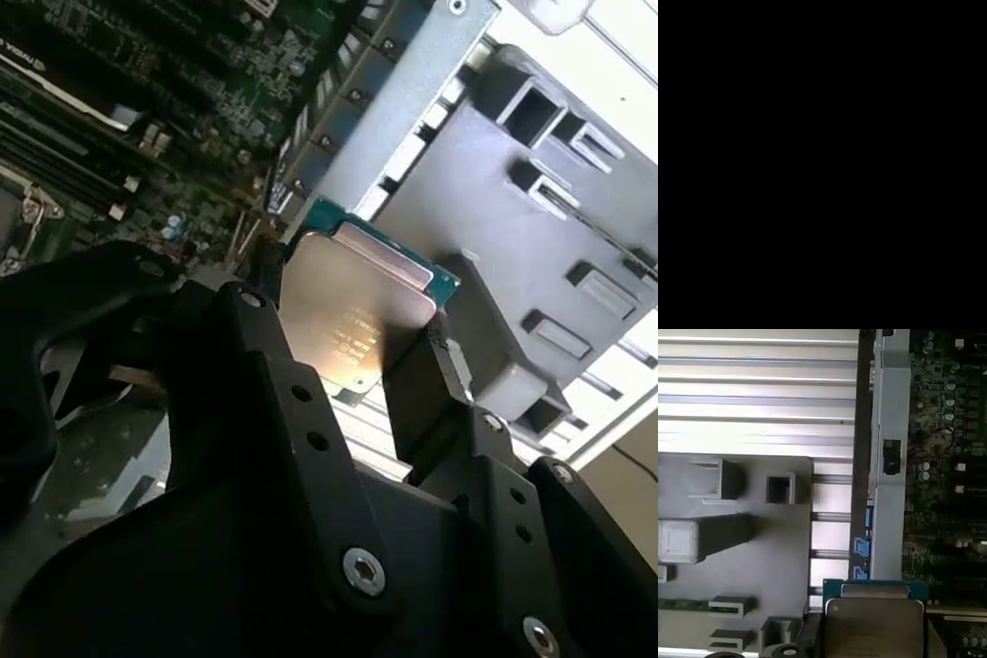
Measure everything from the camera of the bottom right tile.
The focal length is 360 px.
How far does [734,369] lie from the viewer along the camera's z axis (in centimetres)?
39.3

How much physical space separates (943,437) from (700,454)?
0.819ft

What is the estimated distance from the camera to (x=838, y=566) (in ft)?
1.236

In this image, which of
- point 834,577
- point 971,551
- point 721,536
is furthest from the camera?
point 834,577

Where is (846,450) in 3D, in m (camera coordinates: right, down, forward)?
(0.026, -0.045, 0.379)

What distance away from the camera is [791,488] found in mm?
340

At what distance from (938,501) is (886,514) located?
16.4 centimetres

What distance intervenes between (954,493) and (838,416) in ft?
0.464

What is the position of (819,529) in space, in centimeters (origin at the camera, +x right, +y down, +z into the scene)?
(-0.3, 3.8, 38.0)

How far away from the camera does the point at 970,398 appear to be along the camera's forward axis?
0.344 metres

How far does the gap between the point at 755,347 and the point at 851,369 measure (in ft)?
0.340

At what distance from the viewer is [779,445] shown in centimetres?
38.6

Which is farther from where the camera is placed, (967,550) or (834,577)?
(834,577)

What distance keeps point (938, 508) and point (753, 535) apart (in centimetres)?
19.0

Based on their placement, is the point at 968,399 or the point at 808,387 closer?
the point at 968,399

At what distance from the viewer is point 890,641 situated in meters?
0.150

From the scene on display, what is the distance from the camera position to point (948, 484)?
13.60 inches

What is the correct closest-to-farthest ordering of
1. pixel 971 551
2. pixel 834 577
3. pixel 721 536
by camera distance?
pixel 721 536 < pixel 971 551 < pixel 834 577

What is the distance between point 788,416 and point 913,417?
12.8 cm

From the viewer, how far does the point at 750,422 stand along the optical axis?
0.390 metres

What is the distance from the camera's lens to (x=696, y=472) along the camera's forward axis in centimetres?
38.9

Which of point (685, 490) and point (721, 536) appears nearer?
point (721, 536)

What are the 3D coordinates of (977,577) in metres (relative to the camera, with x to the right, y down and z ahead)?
(0.152, 0.082, 0.341)
